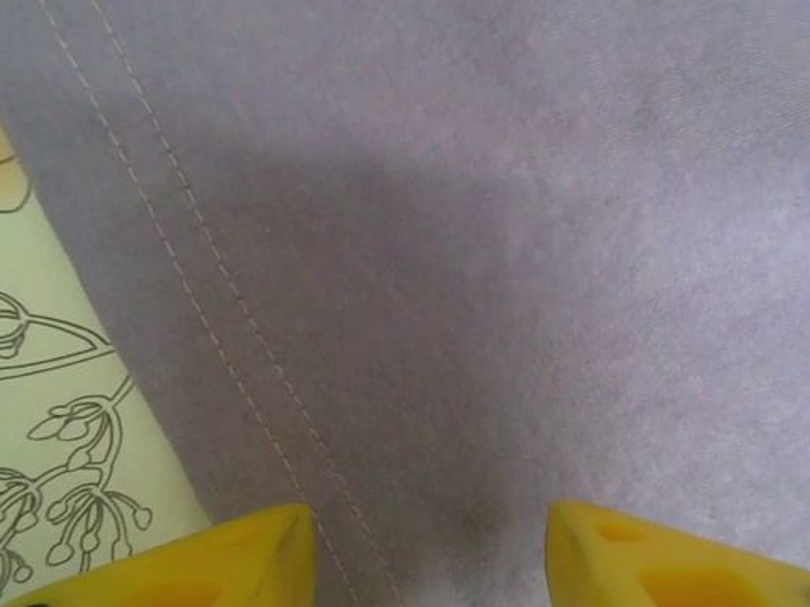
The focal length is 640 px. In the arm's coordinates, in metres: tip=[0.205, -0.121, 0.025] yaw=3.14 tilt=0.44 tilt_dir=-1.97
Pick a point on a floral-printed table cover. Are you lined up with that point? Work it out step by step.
Floral-printed table cover: pixel (34, 467)
Spot straight below the gripper: (418, 502)
Gap right in the picture ≈ -0.060 m
Gap up in the picture ≈ 0.009 m
Picture right, in the arm's axes = (cos(yaw), sin(yaw)) = (cos(3.14), sin(3.14)) = (-1.000, 0.002)
Picture up, in the arm's axes = (-sin(yaw), cos(yaw)) = (-0.002, -1.000)
Move = gap right · picture right + gap up · picture up = -0.060 · (-1.000, 0.002) + 0.009 · (-0.002, -1.000) = (0.060, -0.009) m
Target = tip + move = (0.205, -0.121) + (0.060, -0.009) = (0.265, -0.130) m
Length of the move = √(0.060² + (-0.009)²) = 0.061 m
Lined up (within 0.02 m)? 0.061 ≥ 0.02, so no
